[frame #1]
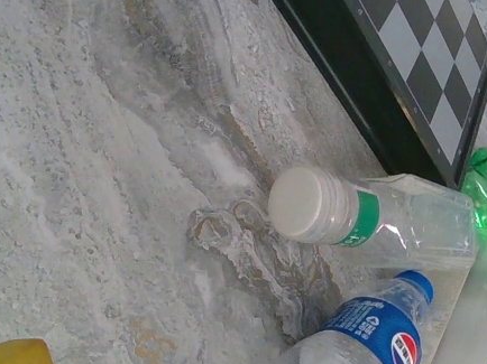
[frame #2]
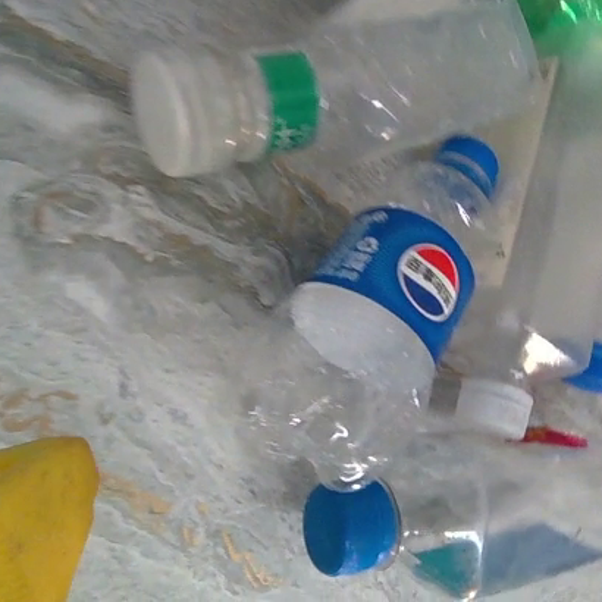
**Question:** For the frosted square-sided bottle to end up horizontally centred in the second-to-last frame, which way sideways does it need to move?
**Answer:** Left.

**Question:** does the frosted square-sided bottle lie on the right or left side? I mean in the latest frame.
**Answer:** Right.

